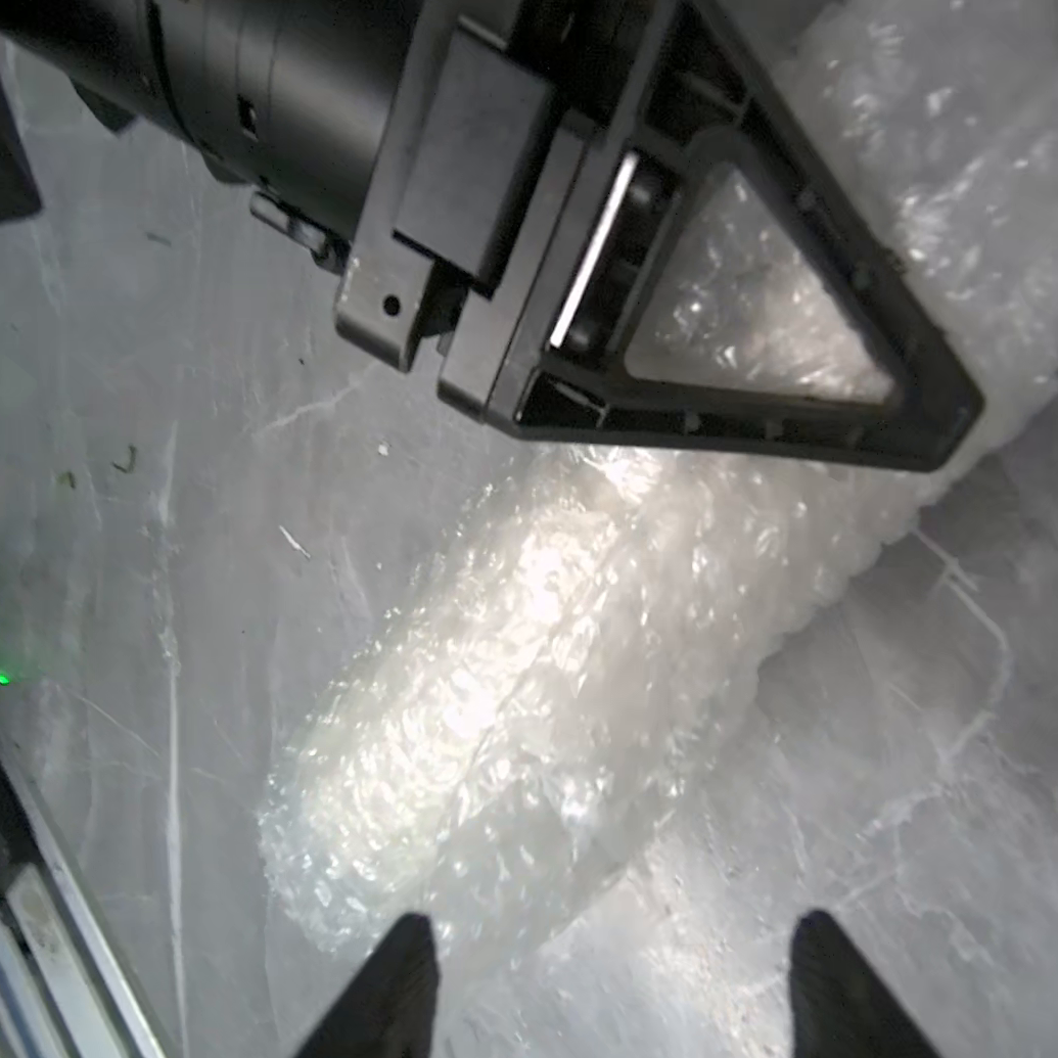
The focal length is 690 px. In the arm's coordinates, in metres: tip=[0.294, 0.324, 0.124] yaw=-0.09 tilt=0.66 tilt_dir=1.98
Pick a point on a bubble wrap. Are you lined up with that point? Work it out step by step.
Bubble wrap: at (1055, 143)
Going straight down, the gripper lands at: (728, 789)
Gap right in the picture ≈ 0.066 m
Gap up in the picture ≈ 0.111 m
Picture right, in the arm's axes = (cos(yaw), sin(yaw)) = (cos(-0.09), sin(-0.09)) = (0.996, -0.090)
Picture up, in the arm's axes = (-sin(yaw), cos(yaw)) = (0.090, 0.996)
Move = gap right × picture right + gap up × picture up = 0.066 × (0.996, -0.090) + 0.111 × (0.090, 0.996) = (0.076, 0.105) m
Target = tip + move = (0.294, 0.324) + (0.076, 0.105) = (0.370, 0.429) m
Distance to move = √(0.076² + 0.105²) = 0.130 m
Lined up (within 0.02 m)? 0.130 ≥ 0.02, so no
